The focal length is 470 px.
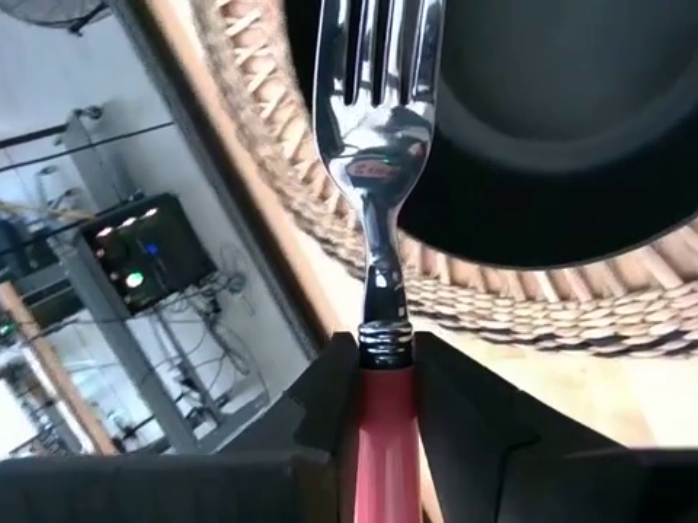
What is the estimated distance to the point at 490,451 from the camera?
0.062m

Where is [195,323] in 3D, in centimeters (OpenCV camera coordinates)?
(-81.8, 33.0, 248.6)

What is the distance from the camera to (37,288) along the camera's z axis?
2.121 m

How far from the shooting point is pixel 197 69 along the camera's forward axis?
0.337 metres

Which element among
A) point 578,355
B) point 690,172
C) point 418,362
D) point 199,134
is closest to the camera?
point 418,362

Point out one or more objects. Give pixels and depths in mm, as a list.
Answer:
- pink handle [387,443]: 92 mm

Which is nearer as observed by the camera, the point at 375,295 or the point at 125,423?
the point at 375,295

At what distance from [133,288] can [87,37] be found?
117.8 cm

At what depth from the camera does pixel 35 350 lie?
200.8 centimetres

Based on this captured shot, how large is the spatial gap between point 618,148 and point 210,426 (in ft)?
8.597

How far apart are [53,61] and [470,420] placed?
10.164ft

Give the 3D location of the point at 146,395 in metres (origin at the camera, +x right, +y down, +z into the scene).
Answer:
(-0.990, 0.656, 2.258)

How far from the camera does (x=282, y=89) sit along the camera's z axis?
0.280 m

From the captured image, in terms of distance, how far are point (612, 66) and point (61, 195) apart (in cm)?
337.8

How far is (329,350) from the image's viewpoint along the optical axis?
9.5 centimetres

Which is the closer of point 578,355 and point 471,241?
point 471,241

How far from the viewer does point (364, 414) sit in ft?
0.304

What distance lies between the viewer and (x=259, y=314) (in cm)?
218.6
